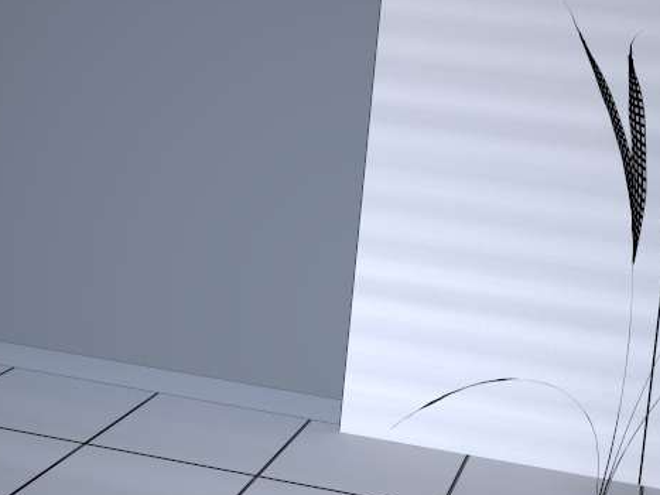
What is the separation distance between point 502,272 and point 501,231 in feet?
0.47

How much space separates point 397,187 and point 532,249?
52 cm

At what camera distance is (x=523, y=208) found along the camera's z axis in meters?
4.27

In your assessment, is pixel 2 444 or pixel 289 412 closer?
pixel 2 444

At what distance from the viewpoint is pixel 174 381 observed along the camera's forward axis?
501 cm

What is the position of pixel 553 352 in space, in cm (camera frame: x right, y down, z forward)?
(77, 36, 433)

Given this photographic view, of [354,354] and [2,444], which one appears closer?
[2,444]

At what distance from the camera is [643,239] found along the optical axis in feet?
13.7

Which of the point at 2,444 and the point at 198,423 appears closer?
the point at 2,444

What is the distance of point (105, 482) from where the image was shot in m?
3.98

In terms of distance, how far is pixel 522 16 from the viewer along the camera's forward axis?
164 inches

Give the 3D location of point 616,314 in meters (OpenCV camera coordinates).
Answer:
(0.98, 0.23, 4.25)

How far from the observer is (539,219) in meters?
4.27

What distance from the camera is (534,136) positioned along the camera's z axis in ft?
13.9

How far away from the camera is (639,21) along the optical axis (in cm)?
406

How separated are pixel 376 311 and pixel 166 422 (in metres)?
0.84

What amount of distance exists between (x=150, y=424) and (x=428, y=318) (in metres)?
1.04

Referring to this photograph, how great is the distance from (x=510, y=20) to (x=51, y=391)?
218 centimetres

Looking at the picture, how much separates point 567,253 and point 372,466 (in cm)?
97

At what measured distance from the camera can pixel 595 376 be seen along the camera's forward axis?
4305mm

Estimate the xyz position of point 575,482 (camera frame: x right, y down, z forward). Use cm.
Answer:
(84, 79, 430)
